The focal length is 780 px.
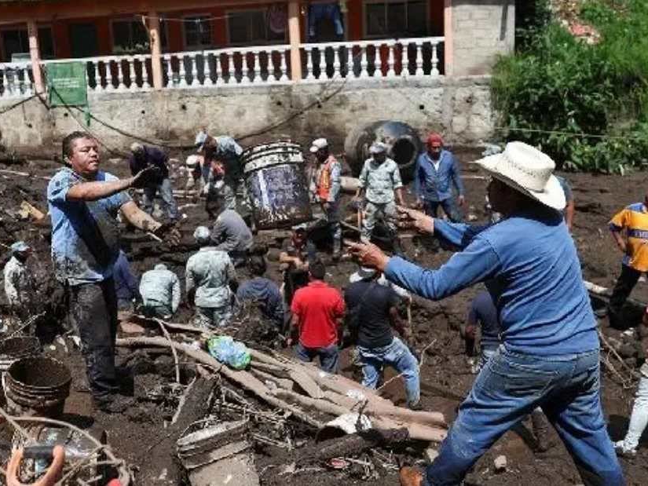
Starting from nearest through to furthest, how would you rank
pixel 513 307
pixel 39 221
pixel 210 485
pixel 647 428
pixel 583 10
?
pixel 513 307, pixel 210 485, pixel 647 428, pixel 39 221, pixel 583 10

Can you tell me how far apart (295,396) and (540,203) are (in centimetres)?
302

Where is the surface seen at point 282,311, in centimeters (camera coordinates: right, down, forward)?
(-49, 80, 910)

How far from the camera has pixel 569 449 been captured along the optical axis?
422 cm

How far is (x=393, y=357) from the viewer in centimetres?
721

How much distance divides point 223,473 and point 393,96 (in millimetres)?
13205

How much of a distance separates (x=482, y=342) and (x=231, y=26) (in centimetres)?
1494

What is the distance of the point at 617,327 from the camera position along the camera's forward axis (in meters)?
8.96

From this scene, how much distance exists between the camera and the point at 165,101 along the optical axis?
1777 cm

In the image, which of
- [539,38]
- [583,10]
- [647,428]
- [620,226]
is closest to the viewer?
[647,428]

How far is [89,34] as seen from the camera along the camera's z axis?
2067 cm

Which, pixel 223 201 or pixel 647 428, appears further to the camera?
pixel 223 201

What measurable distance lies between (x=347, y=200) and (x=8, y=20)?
10157 mm

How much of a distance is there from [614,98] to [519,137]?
6.69 ft

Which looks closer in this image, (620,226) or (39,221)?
(620,226)

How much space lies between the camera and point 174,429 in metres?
5.42

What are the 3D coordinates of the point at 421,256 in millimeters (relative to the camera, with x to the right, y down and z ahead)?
(1427, 196, 11448)

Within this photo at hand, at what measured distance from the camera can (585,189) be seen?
14.0 m

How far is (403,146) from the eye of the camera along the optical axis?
14.0m

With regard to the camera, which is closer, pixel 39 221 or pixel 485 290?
pixel 485 290

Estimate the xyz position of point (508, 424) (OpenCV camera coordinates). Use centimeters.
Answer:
(94, 93, 399)

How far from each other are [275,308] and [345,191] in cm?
498

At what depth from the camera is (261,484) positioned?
200 inches
